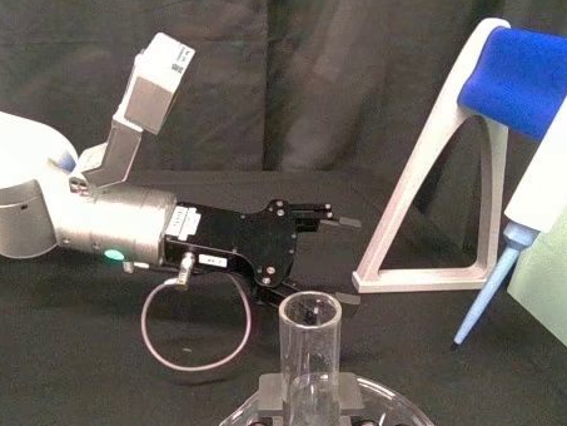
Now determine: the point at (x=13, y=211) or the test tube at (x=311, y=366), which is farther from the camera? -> The point at (x=13, y=211), by depth.
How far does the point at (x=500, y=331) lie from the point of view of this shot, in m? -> It's 0.492 m away.
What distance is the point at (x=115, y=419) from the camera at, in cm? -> I'd say 34.6 cm.
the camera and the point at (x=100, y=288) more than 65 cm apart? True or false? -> false
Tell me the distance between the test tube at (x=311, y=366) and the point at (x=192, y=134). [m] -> About 0.678 m apart.
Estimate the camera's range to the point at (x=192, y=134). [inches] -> That's 30.5 in.
